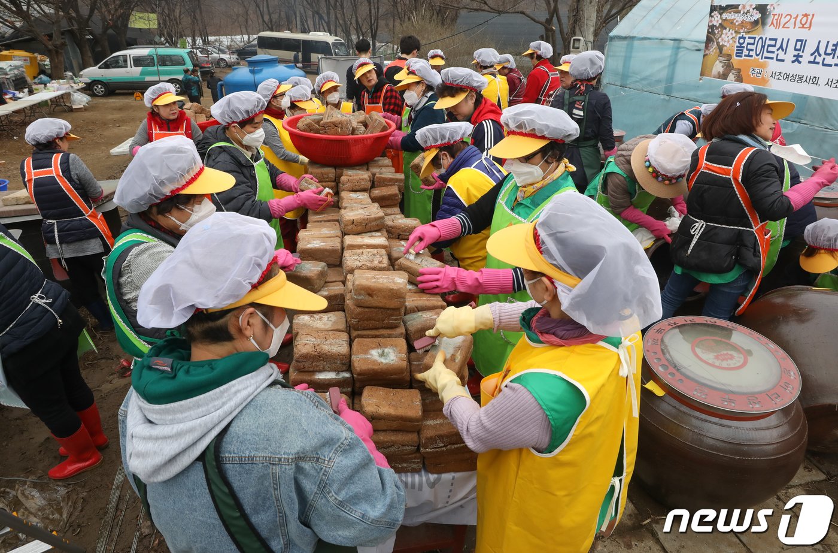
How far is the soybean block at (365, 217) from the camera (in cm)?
344.7
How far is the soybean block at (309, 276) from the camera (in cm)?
297.5
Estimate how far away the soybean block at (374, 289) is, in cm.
247.9
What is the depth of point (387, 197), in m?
4.23
